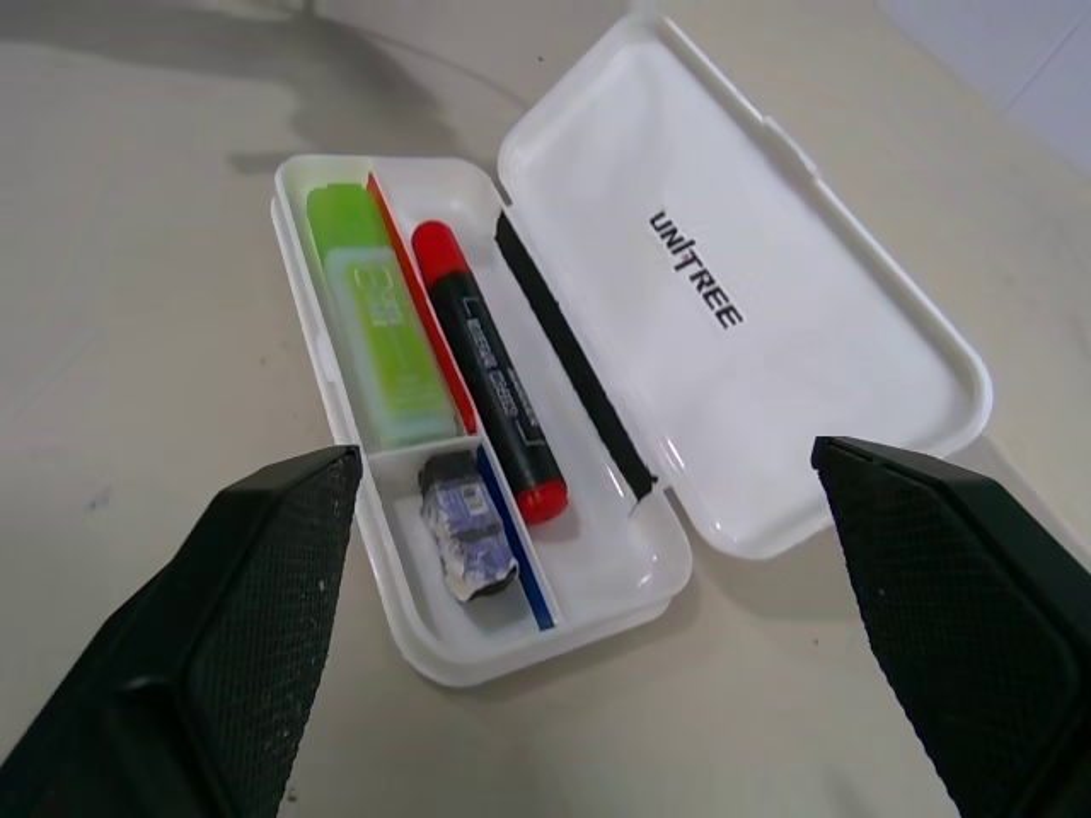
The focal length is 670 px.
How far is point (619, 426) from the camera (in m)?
0.233
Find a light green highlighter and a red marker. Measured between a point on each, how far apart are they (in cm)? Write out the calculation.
Light green highlighter: at (379, 311), depth ≈ 22.7 cm
Red marker: at (490, 368), depth ≈ 22.5 cm
Difference across the image ≈ 4.3 cm
Depth difference = 22.7 − 22.5 = 0.2 cm
Distance = √(difference across the image² + depth difference²) = √(4.3² + 0.2²) = 4.3 cm
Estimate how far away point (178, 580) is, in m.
0.064
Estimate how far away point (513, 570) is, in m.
0.188
